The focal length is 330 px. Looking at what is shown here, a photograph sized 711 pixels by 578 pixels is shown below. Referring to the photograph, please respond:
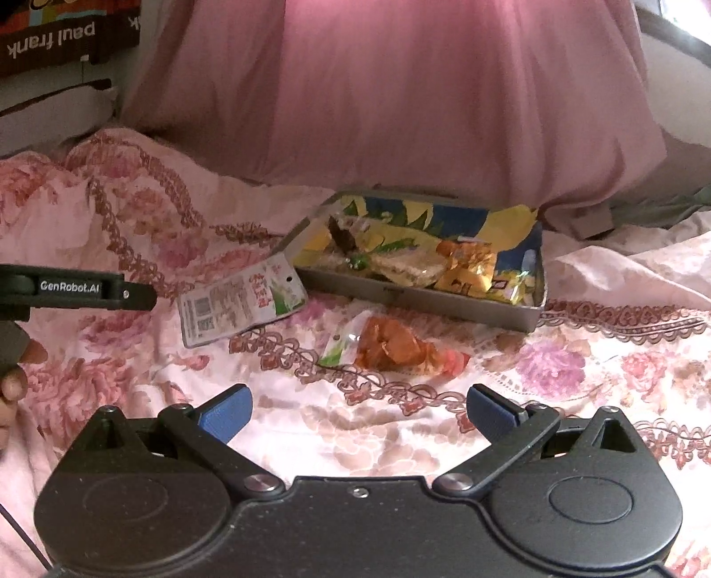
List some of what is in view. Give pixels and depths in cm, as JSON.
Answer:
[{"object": "floral bedspread", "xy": [133, 222], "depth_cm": 50.3}, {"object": "white snack packet", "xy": [240, 303], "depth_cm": 37.9}, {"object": "orange snack packet", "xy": [391, 345], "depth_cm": 31.8}, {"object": "pink pillow", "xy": [400, 102], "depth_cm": 64.6}]

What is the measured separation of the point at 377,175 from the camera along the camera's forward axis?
712 mm

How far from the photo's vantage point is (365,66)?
0.611m

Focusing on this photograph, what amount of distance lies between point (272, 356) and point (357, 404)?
0.354 feet

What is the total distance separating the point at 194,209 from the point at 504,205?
621mm

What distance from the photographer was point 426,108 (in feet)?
2.042

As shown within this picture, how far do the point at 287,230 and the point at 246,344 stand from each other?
0.241m

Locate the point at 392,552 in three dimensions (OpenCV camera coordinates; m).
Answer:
(0.005, 0.038, 0.040)

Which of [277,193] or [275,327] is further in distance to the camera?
[277,193]

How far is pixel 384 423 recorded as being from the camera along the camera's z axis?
26.0 cm

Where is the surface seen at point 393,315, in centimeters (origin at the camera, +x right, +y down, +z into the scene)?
(4.0, 1.0, 38.1)

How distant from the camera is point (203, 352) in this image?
12.97 inches

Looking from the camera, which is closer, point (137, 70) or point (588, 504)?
point (588, 504)

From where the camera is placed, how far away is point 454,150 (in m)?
0.623

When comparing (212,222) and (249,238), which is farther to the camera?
(212,222)

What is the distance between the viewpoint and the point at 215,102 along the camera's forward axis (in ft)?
2.557

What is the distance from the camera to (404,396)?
285mm

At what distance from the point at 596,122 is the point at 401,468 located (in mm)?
617
